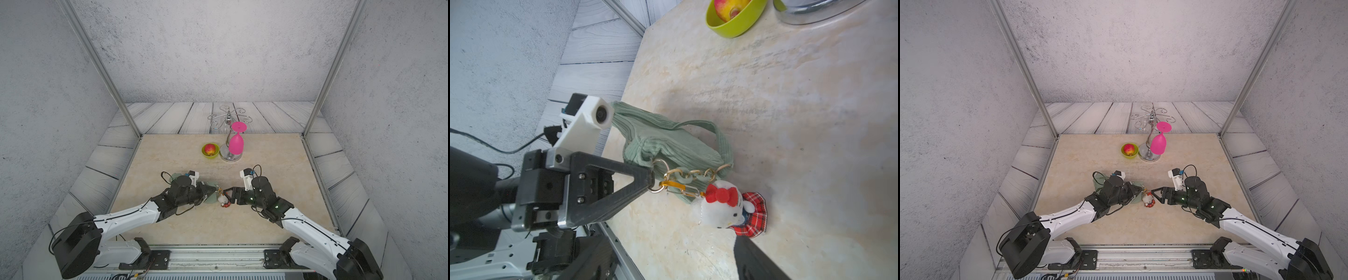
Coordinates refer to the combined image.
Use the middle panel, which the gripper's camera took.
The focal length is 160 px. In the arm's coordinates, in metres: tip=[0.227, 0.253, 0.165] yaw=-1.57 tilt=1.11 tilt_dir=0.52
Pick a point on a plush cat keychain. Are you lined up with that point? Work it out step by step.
Plush cat keychain: pixel (719, 211)
Where the gripper would land, going straight down: (752, 232)
Error right in the picture ~ -0.006 m
Error up in the picture ~ 0.019 m
Picture right, in the arm's axes = (cos(yaw), sin(yaw)) = (cos(-1.57), sin(-1.57)) = (0.001, -1.000)
Picture up, in the arm's axes = (-sin(yaw), cos(yaw)) = (1.000, 0.001)
Move = error right * picture right + error up * picture up = -0.006 * (0.001, -1.000) + 0.019 * (1.000, 0.001) = (0.019, 0.006) m
Goal = tip + move = (0.227, 0.253) + (0.019, 0.006) = (0.246, 0.259) m
Length of the move = sqrt(0.019**2 + 0.006**2) = 0.01992 m
Lined up (within 0.02 m)? 0.01992 < 0.02, so yes
